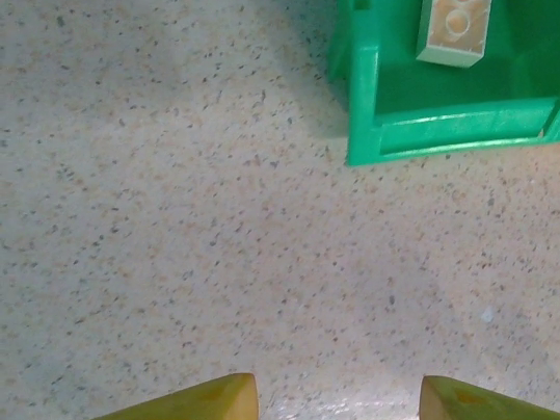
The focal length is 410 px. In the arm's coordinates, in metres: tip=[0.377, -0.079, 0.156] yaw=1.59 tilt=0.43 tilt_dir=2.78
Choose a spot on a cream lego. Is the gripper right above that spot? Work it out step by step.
Cream lego: at (454, 28)
Going straight down, the gripper lands at: (298, 289)
Offset right in the picture ≈ 0.082 m
Offset up in the picture ≈ 0.140 m
Picture right, in the arm's axes = (cos(yaw), sin(yaw)) = (cos(1.59), sin(1.59)) = (-0.019, 1.000)
Picture up, in the arm's axes = (-sin(yaw), cos(yaw)) = (-1.000, -0.019)
Move = offset right × picture right + offset up × picture up = 0.082 × (-0.019, 1.000) + 0.140 × (-1.000, -0.019) = (-0.142, 0.079) m
Target = tip + move = (0.377, -0.079) + (-0.142, 0.079) = (0.235, 0.000) m
Distance to move = √((-0.142)² + 0.079²) = 0.162 m
Lined up (within 0.02 m)? 0.162 ≥ 0.02, so no
